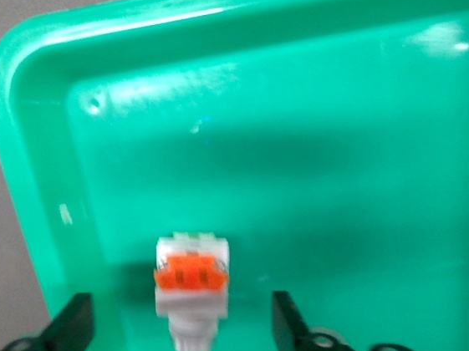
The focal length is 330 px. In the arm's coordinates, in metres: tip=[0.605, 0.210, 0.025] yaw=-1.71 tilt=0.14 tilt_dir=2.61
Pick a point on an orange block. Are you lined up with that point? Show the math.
Orange block: pixel (192, 286)
Spot straight below the gripper: (183, 314)
Gap right in the picture ≈ 0.005 m
Gap up in the picture ≈ 0.016 m
Picture right, in the arm's axes = (cos(yaw), sin(yaw)) = (cos(-1.71), sin(-1.71)) = (-0.139, -0.990)
Picture up, in the arm's axes = (-sin(yaw), cos(yaw)) = (0.990, -0.139)
Move = gap right × picture right + gap up × picture up = 0.005 × (-0.139, -0.990) + 0.016 × (0.990, -0.139) = (0.015, -0.007) m
Target = tip + move = (0.605, 0.210) + (0.015, -0.007) = (0.620, 0.203) m
Distance to move = √(0.015² + (-0.007)²) = 0.017 m
Lined up (within 0.02 m)? 0.017 < 0.02, so yes
